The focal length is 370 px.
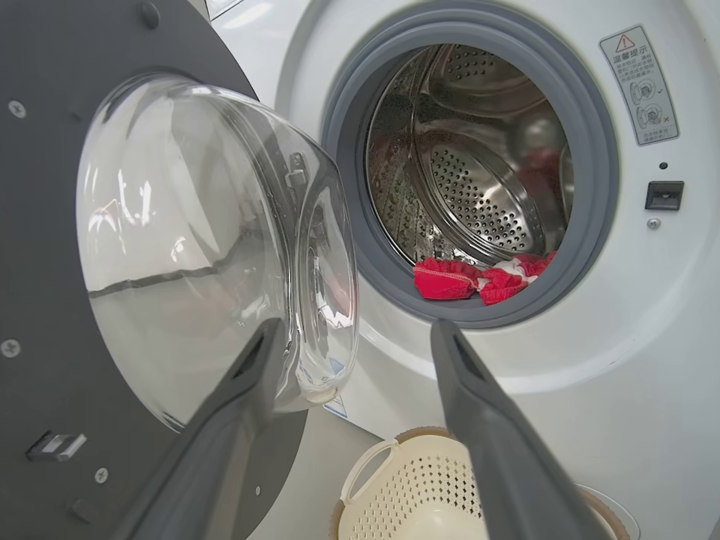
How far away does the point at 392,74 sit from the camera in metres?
0.443

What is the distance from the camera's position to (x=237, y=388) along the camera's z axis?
0.260ft

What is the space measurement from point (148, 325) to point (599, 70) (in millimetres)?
350

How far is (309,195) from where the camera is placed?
0.319m

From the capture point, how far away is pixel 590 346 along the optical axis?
360mm

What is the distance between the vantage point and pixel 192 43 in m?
0.290

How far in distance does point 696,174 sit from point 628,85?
0.260ft

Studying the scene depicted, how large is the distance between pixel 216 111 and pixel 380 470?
1.536ft

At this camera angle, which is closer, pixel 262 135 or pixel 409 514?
pixel 262 135

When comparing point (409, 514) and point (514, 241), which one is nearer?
point (409, 514)

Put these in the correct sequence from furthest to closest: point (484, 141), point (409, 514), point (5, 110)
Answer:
point (484, 141), point (409, 514), point (5, 110)

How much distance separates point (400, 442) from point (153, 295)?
0.423m

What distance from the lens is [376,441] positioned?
26.89 inches

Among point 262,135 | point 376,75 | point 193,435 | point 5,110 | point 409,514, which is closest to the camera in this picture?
point 193,435

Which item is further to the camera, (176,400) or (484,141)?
(484,141)

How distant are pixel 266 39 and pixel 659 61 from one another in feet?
1.273

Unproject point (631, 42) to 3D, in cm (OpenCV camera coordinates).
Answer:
(18.6, -15.6, 26.3)

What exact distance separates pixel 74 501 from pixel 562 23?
16.40 inches

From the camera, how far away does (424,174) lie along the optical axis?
0.828m

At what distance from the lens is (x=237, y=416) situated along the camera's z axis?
73mm

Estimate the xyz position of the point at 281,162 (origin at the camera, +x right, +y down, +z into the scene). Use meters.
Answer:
(-0.064, -0.086, 0.300)

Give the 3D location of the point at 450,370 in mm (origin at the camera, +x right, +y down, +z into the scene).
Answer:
(21, 23, 84)

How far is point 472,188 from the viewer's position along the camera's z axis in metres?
0.774
